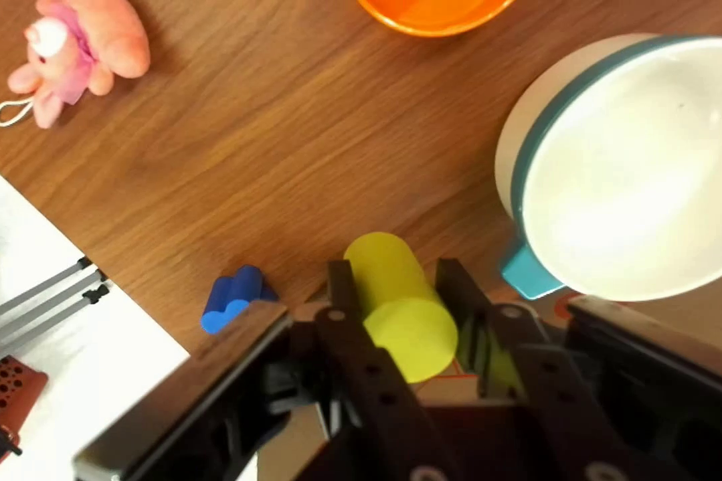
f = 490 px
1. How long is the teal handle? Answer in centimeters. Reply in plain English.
It measures roughly 2.8 cm.
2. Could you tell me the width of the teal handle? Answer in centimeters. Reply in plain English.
1.7 cm, roughly.
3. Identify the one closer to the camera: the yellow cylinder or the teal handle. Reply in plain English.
Going with the yellow cylinder.
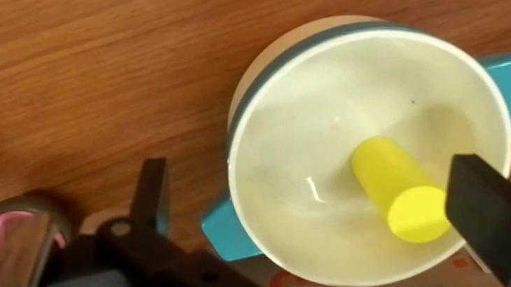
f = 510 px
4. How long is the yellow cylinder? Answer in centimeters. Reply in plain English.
It measures roughly 6.2 cm.
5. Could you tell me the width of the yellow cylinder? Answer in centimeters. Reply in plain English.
2.8 cm, roughly.
